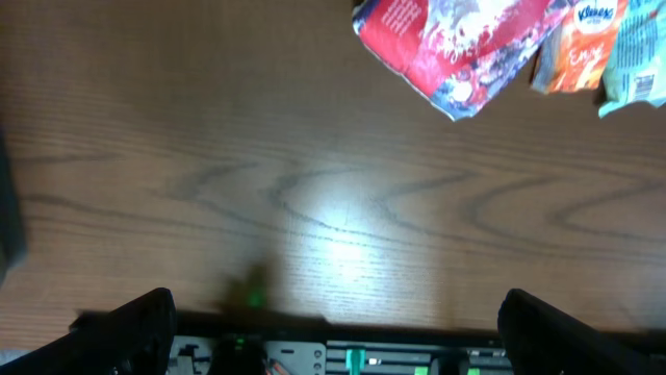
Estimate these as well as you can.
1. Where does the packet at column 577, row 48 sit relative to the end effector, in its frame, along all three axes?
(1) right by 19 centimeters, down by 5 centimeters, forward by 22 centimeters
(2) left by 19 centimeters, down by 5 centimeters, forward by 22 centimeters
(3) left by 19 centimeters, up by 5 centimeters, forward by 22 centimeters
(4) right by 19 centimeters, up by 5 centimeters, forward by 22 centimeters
4
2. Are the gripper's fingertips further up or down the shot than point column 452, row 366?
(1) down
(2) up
2
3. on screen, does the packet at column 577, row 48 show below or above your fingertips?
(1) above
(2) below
1
